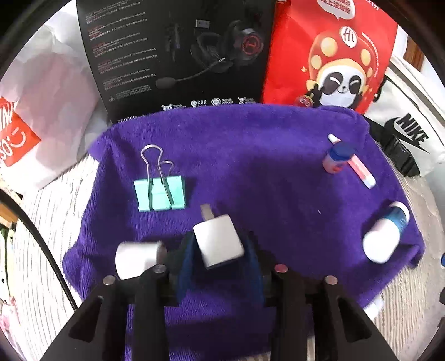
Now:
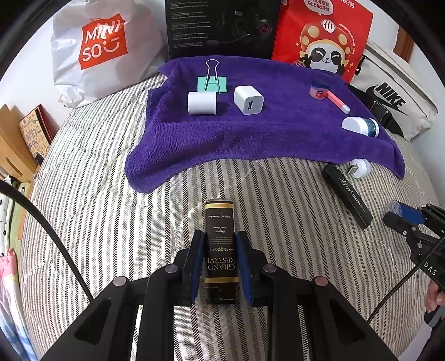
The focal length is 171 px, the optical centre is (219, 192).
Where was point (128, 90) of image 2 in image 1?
[67, 179]
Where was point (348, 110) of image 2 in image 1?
[373, 182]
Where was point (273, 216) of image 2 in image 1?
out of view
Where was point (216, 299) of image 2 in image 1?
out of view
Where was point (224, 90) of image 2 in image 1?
[181, 205]
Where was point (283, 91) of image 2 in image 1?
[283, 172]
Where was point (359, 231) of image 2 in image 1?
out of view
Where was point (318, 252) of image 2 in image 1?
out of view
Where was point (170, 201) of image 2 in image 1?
out of view
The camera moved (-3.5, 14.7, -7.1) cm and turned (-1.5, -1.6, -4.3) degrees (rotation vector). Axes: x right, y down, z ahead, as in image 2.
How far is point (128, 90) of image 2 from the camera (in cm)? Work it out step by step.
In image 1: (67, 179)
Lens distortion: too large to triangulate
Depth ≈ 23.9 cm
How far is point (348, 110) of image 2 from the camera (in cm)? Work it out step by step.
In image 1: (373, 182)
Lens distortion: too large to triangulate
Depth ≈ 21.3 cm
